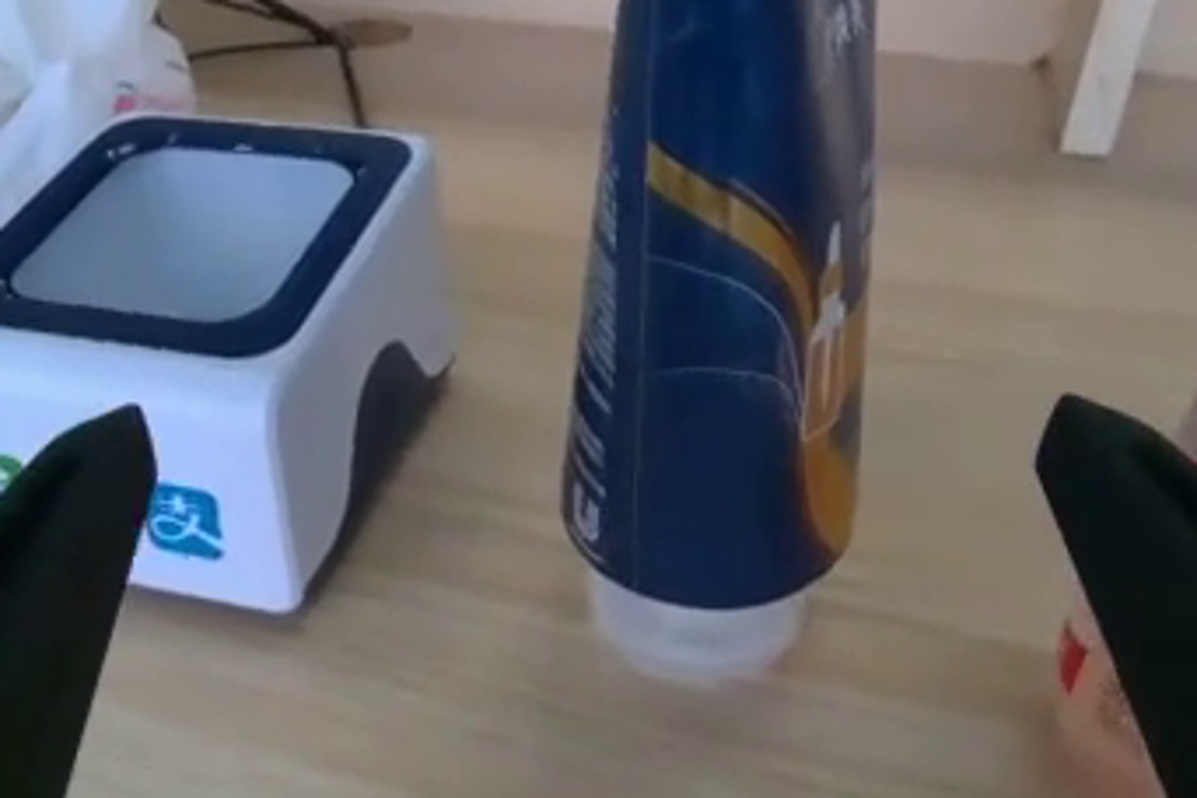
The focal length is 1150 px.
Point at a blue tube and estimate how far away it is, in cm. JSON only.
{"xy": [736, 243], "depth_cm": 16.2}
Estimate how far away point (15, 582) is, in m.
0.092
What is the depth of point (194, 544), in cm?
23.7
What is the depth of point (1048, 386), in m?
0.308
